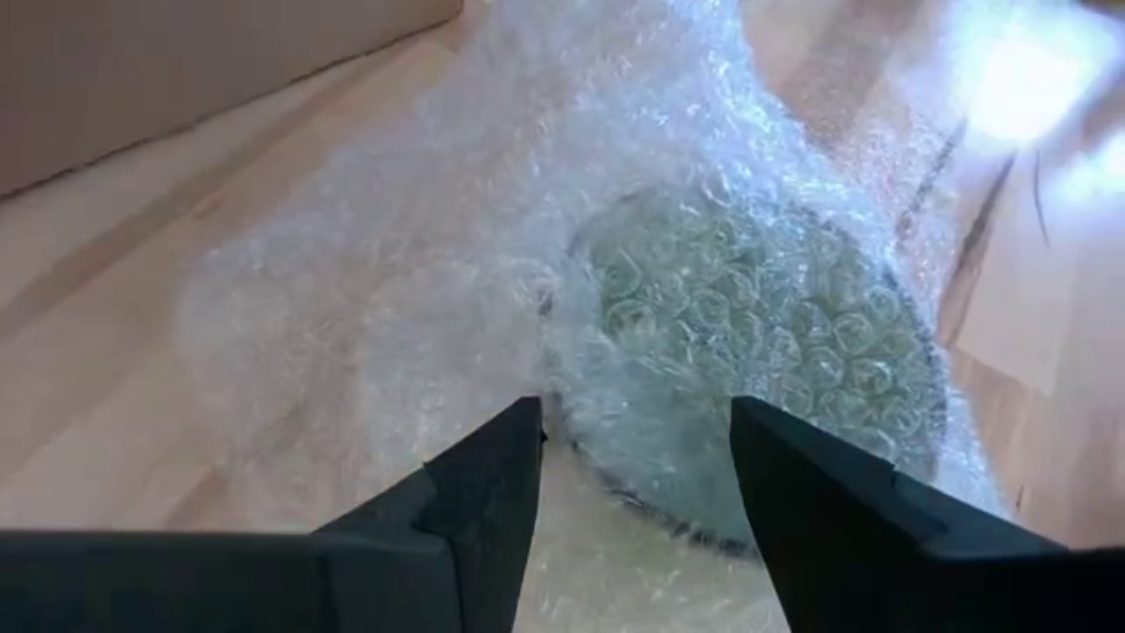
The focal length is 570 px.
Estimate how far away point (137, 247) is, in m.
0.216
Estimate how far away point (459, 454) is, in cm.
7.9
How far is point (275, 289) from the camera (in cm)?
21.6
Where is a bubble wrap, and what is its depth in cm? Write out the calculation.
Pixel: (466, 245)
Edge pixels: (253, 524), (861, 195)
Apparent span = √((861 − 253)² + (524 − 195)²) = 691 px
True span ≈ 29.5 cm
Distance from the camera = focal length × true span ÷ apparent span = 570 × 29.5 ÷ 691 = 24.3 cm
